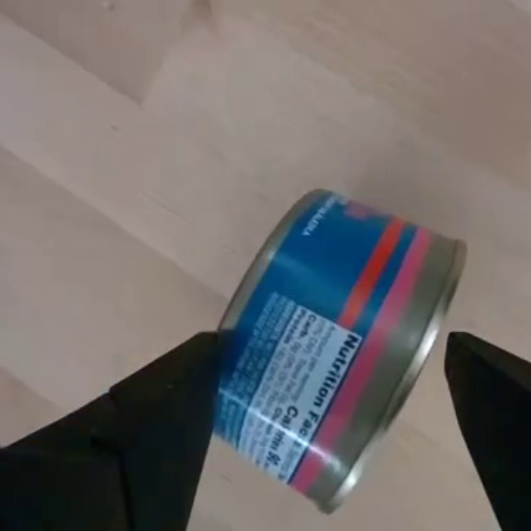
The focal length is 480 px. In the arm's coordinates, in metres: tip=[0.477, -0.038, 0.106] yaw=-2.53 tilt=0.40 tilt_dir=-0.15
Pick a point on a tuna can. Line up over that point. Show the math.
Tuna can: pixel (332, 319)
Where the gripper would land: (327, 351)
Offset right in the picture ≈ 0.003 m
Offset up in the picture ≈ 0.009 m
Picture right, in the arm's axes = (cos(yaw), sin(yaw)) = (cos(-2.53), sin(-2.53)) = (-0.819, -0.574)
Picture up, in the arm's axes = (-sin(yaw), cos(yaw)) = (0.574, -0.819)
Move = offset right * picture right + offset up * picture up = 0.003 * (-0.819, -0.574) + 0.009 * (0.574, -0.819) = (0.003, -0.009) m
Target = tip + move = (0.477, -0.038) + (0.003, -0.009) = (0.480, -0.047) m
Distance to move = sqrt(0.003^2 + (-0.009)^2) = 0.009 m
Lined up already (within 0.02 m)? 0.009 < 0.02, so yes
